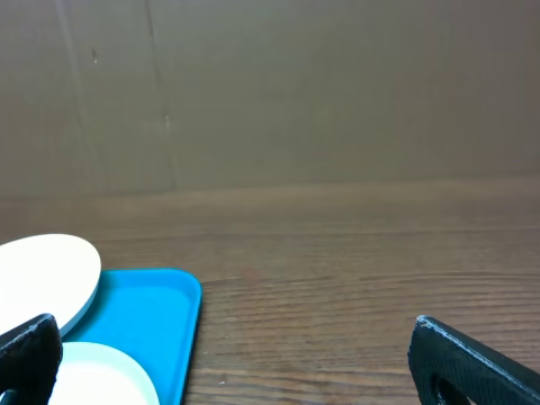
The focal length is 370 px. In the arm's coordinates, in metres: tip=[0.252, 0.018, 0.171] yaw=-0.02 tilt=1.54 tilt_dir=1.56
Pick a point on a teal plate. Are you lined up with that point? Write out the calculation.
Teal plate: pixel (101, 377)
Going straight down, the gripper lands: below the picture
Error right in the picture ≈ -0.124 m
Error up in the picture ≈ 0.129 m
Picture right, in the arm's axes = (cos(yaw), sin(yaw)) = (cos(-0.02), sin(-0.02)) = (1.000, -0.020)
Picture up, in the arm's axes = (-sin(yaw), cos(yaw)) = (0.020, 1.000)
Move = error right × picture right + error up × picture up = -0.124 × (1.000, -0.020) + 0.129 × (0.020, 1.000) = (-0.121, 0.131) m
Goal = tip + move = (0.252, 0.018) + (-0.121, 0.131) = (0.131, 0.149) m
Length of the move = √((-0.121)² + 0.131²) = 0.178 m
Lined up (within 0.02 m)? 0.178 ≥ 0.02, so no
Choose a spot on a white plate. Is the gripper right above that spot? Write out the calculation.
White plate: pixel (0, 298)
Going straight down, the gripper lands: below the picture
Error right in the picture ≈ -0.274 m
Error up in the picture ≈ 0.236 m
Picture right, in the arm's axes = (cos(yaw), sin(yaw)) = (cos(-0.02), sin(-0.02)) = (1.000, -0.020)
Picture up, in the arm's axes = (-sin(yaw), cos(yaw)) = (0.020, 1.000)
Move = error right × picture right + error up × picture up = -0.274 × (1.000, -0.020) + 0.236 × (0.020, 1.000) = (-0.269, 0.241) m
Goal = tip + move = (0.252, 0.018) + (-0.269, 0.241) = (-0.017, 0.259) m
Length of the move = √((-0.269)² + 0.241²) = 0.361 m
Lined up (within 0.02 m)? 0.361 ≥ 0.02, so no
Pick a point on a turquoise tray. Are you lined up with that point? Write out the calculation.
Turquoise tray: pixel (158, 294)
Going straight down, the gripper lands: below the picture
Error right in the picture ≈ -0.100 m
Error up in the picture ≈ 0.236 m
Picture right, in the arm's axes = (cos(yaw), sin(yaw)) = (cos(-0.02), sin(-0.02)) = (1.000, -0.020)
Picture up, in the arm's axes = (-sin(yaw), cos(yaw)) = (0.020, 1.000)
Move = error right × picture right + error up × picture up = -0.100 × (1.000, -0.020) + 0.236 × (0.020, 1.000) = (-0.095, 0.238) m
Goal = tip + move = (0.252, 0.018) + (-0.095, 0.238) = (0.157, 0.256) m
Length of the move = √((-0.095)² + 0.238²) = 0.256 m
Lined up (within 0.02 m)? 0.256 ≥ 0.02, so no
